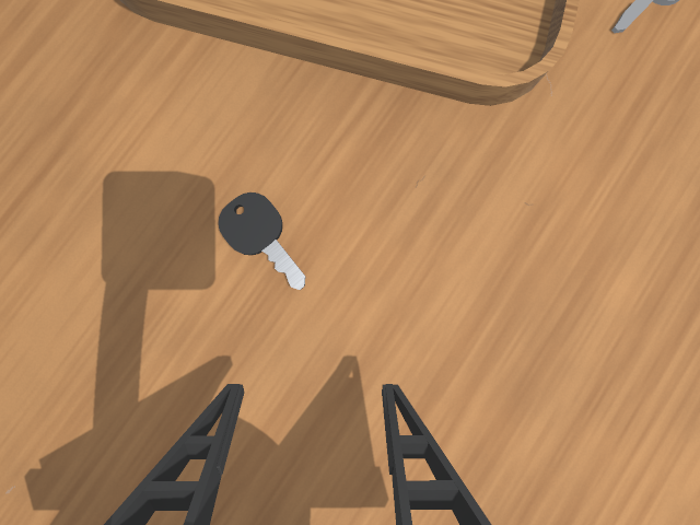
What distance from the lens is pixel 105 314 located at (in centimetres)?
15.1

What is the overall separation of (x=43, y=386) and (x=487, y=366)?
0.575ft

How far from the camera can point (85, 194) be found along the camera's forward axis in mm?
155

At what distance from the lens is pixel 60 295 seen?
0.496ft

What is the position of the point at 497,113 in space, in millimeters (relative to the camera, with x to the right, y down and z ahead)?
(63, -64, 162)

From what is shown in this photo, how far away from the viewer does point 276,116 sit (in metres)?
0.160

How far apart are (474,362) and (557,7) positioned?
0.153m

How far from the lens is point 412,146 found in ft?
0.525

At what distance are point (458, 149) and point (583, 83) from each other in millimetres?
63

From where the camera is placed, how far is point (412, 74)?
15.3 centimetres

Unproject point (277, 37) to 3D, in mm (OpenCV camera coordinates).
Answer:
(-29, -90, 152)

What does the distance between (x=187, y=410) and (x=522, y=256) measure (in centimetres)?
14.8

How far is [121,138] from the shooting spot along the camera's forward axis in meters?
0.158

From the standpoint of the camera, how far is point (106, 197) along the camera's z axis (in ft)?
0.510

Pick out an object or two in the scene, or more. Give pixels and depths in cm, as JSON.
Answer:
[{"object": "key", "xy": [258, 233], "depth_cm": 15.2}]
